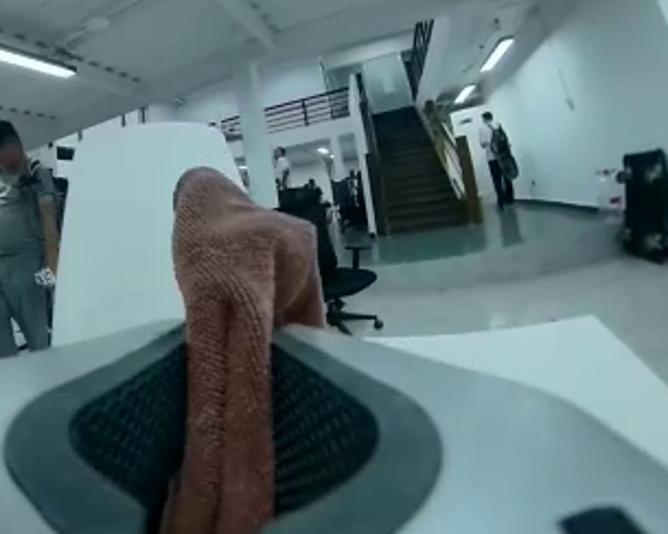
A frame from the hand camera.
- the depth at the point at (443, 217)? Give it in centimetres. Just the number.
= 518
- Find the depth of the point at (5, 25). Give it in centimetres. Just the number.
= 135
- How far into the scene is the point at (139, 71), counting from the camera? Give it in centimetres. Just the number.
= 299
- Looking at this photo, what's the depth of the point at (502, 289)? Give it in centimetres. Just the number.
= 295
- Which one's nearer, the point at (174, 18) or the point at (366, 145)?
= point at (174, 18)
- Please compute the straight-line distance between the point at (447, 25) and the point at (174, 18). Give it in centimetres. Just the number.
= 331
